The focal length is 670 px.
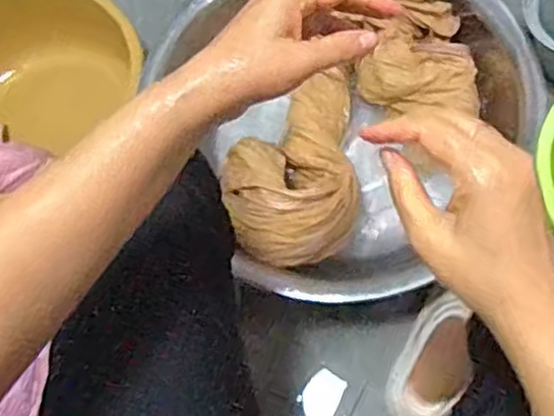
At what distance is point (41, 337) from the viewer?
0.383 meters

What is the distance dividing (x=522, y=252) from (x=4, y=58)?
2.928 feet

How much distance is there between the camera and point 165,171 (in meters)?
0.387

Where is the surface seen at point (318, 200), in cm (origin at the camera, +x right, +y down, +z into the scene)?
(5.1, -1.1, 80.2)

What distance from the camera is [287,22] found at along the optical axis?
38.0 cm

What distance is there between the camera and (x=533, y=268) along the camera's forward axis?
32.1 cm

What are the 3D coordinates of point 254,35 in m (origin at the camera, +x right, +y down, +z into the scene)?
(-0.013, -0.099, 0.373)

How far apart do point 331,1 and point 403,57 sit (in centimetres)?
52.4

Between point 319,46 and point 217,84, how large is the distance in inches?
2.52

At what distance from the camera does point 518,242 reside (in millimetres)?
317

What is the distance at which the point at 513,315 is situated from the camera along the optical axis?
32.2 centimetres

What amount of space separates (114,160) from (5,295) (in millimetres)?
82

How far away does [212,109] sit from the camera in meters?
0.376

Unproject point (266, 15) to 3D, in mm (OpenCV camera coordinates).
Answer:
(-6, -111, 376)

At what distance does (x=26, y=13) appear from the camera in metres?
0.990

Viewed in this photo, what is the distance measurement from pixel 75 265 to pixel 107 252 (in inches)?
0.71

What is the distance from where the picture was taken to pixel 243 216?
80.7 centimetres

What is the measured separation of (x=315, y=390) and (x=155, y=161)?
97.4 cm
